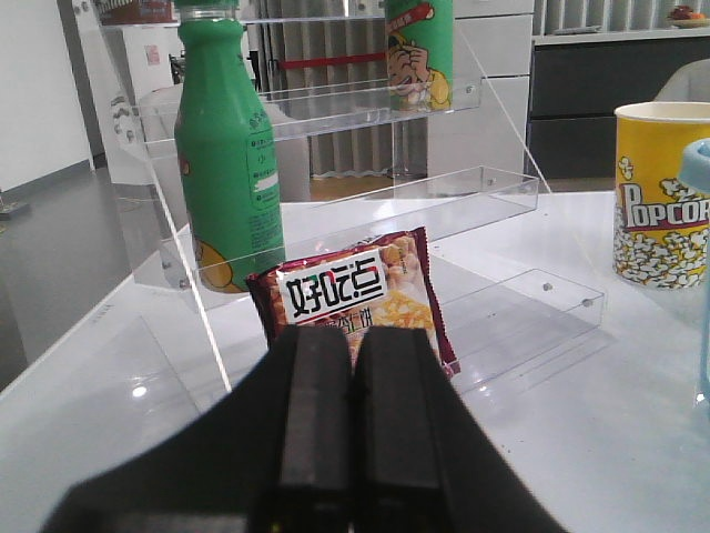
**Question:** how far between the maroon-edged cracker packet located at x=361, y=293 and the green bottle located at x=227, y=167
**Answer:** Close to 124 millimetres.

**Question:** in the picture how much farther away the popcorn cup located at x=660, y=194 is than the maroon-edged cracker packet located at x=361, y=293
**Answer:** 153 millimetres behind.

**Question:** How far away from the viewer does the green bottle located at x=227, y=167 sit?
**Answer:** 357 millimetres or so.

